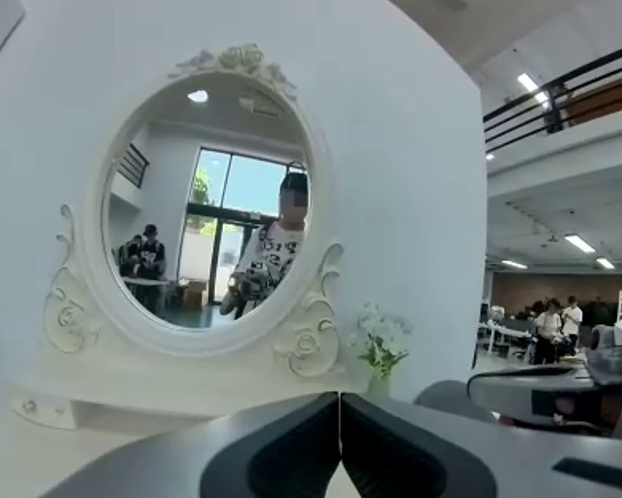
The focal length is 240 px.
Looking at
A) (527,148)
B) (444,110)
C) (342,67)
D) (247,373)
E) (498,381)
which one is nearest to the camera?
(498,381)

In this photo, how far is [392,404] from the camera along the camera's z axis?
80 mm

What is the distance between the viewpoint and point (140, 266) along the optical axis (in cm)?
47.6

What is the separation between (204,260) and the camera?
1.691 feet

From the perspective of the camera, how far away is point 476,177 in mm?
778

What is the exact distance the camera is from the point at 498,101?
10.202 feet

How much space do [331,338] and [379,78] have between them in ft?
2.505

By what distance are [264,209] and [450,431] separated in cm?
54.0

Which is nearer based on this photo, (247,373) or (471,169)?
(247,373)

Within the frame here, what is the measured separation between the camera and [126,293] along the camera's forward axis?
1.463 ft

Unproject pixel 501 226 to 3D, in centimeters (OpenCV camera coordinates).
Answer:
(330.7, -47.4, 346.1)

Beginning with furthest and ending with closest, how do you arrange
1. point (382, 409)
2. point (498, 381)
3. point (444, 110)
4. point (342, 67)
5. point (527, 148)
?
point (527, 148) > point (444, 110) > point (342, 67) > point (498, 381) > point (382, 409)

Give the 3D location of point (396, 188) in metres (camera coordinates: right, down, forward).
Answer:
(0.234, -0.172, 0.636)

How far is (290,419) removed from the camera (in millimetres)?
74

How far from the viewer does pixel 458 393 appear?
2.040ft

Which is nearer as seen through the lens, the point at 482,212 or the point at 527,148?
the point at 482,212

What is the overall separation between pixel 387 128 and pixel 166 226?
2.059 feet

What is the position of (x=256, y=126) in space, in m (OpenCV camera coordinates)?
(-0.133, -0.294, 0.554)

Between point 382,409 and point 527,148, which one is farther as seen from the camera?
point 527,148

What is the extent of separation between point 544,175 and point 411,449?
3.234 m

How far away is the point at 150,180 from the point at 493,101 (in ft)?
16.368

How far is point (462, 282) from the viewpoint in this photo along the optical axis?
0.705 m

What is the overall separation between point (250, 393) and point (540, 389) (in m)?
0.463
